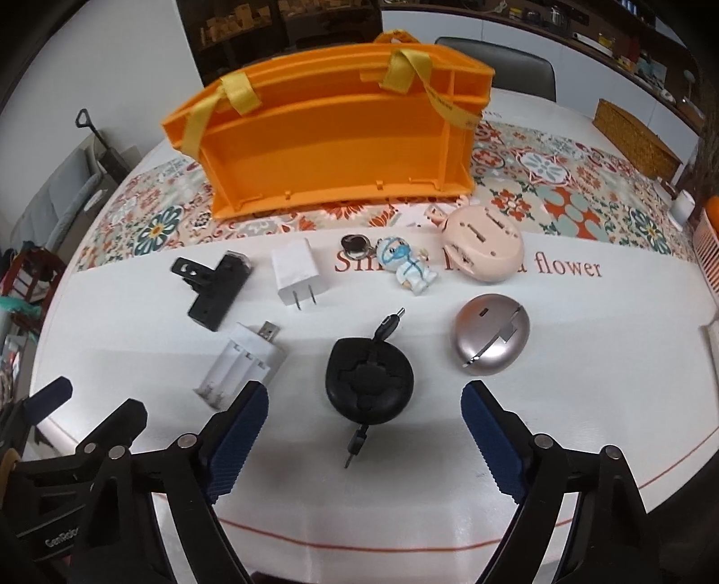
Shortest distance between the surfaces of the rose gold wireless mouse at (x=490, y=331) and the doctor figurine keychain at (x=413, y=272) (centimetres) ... 3.5 cm
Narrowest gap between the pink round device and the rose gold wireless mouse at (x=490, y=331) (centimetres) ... 1.9 cm
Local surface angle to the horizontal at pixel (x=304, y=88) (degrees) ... 70 degrees
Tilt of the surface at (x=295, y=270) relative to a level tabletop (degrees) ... 4 degrees
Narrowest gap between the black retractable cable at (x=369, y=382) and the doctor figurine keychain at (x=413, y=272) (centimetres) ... 2.8 cm
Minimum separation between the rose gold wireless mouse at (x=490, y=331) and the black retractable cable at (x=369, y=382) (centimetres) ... 3.1 cm
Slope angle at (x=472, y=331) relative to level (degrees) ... 21 degrees
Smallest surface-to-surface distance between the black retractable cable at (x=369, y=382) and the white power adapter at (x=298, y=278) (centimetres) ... 4.7 cm
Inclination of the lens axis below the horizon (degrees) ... 57 degrees
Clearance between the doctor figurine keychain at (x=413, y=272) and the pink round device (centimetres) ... 1.4 cm
